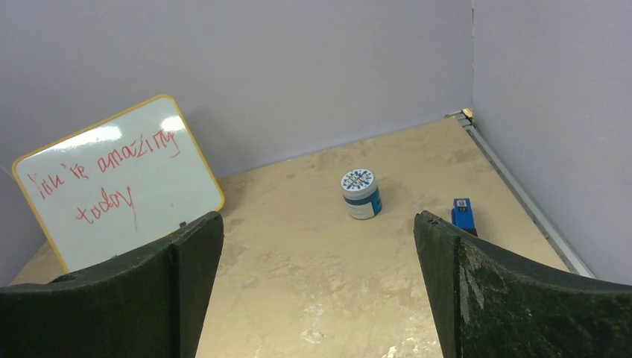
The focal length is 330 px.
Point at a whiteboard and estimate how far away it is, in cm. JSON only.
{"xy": [119, 182], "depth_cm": 67.1}
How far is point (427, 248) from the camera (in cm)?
13.2
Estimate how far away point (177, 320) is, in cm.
10.1
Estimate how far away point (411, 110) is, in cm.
76.7
